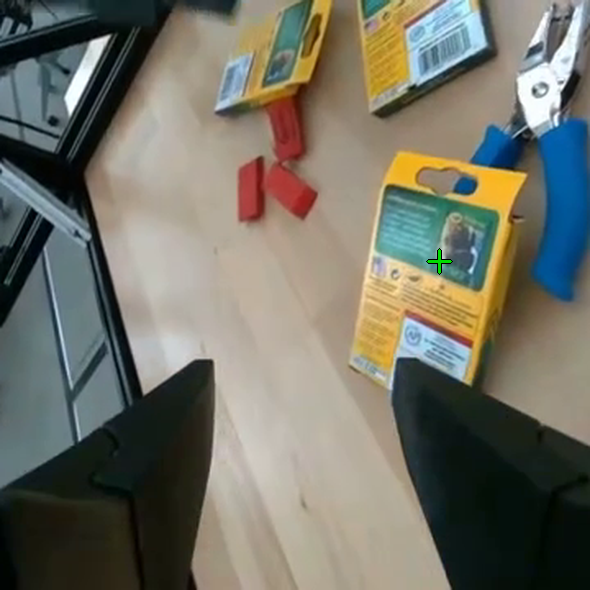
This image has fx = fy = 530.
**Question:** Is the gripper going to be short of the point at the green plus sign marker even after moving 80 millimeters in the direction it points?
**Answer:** yes

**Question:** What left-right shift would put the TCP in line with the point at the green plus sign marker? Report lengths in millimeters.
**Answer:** right: 69

